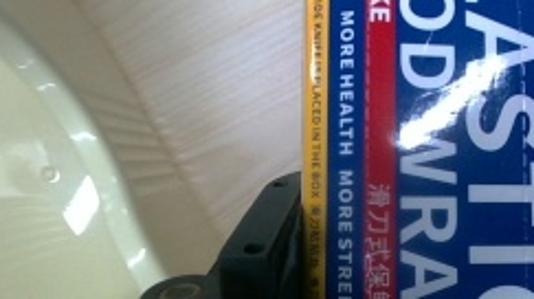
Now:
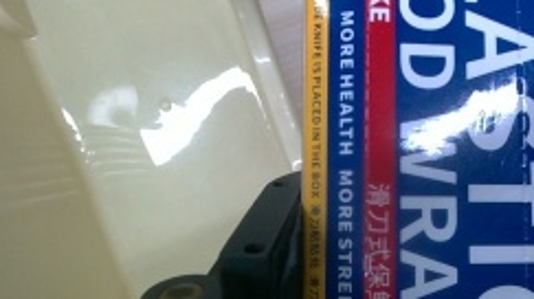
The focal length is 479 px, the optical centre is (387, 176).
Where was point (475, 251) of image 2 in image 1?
moved
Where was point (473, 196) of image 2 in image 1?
moved
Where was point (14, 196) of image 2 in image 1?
out of view
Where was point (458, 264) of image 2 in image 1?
moved
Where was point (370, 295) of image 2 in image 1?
moved
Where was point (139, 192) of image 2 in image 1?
[38, 273]
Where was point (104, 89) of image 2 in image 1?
out of view
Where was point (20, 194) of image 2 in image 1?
out of view
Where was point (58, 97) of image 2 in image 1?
out of view
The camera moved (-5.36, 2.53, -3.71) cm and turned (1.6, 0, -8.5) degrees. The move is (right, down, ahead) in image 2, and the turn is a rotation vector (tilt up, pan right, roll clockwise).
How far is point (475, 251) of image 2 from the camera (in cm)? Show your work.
Match in image 1: it moved, so can't triangulate
Depth by eye: about 8.6 cm
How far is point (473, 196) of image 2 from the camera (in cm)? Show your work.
Match in image 1: it moved, so can't triangulate
Depth by eye: about 8.7 cm
